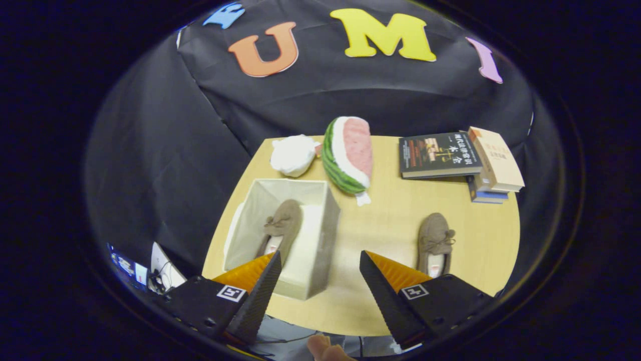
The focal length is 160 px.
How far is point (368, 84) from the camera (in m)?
0.505
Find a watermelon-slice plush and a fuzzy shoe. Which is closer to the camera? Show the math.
Watermelon-slice plush: pixel (346, 152), depth ≈ 41.0 cm
Fuzzy shoe: pixel (434, 232), depth ≈ 28.3 cm
Compare the depths: 28.3 < 41.0
Answer: fuzzy shoe
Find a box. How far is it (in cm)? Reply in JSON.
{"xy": [303, 277], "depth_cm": 34.2}
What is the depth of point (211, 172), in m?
0.801
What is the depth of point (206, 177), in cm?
78.0
